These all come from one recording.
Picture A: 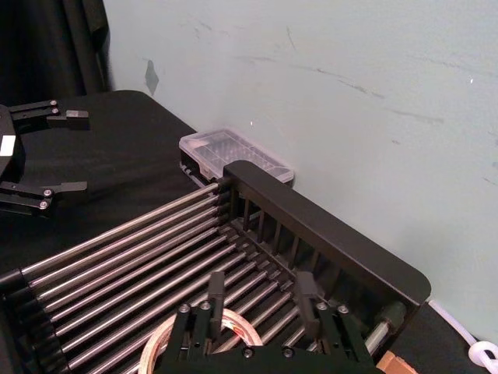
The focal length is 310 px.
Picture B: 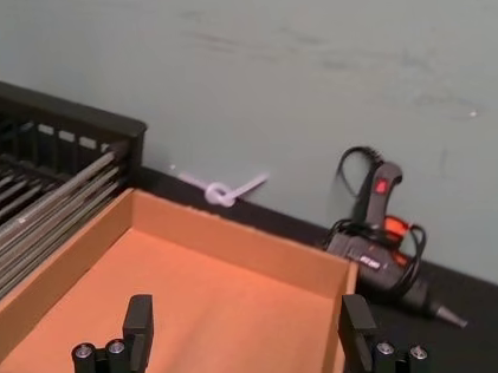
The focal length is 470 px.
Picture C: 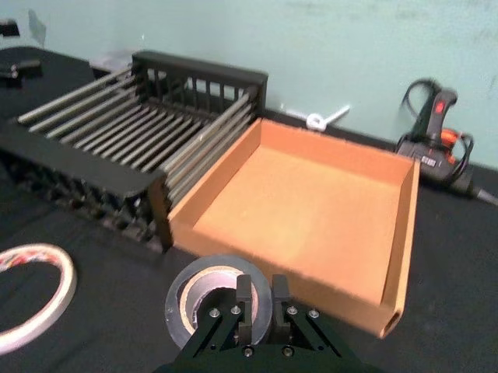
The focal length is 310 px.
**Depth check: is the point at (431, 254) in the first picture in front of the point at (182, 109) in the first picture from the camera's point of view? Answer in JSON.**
{"value": true}

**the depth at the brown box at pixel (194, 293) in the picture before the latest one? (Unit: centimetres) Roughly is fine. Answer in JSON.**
{"value_cm": 37}

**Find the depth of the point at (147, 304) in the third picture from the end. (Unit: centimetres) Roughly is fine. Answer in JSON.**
{"value_cm": 28}

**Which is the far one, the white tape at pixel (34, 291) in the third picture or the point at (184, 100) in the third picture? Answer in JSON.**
{"value": "point at (184, 100) in the third picture"}

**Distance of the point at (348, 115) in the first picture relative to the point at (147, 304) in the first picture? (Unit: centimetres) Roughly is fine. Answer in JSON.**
{"value_cm": 27}

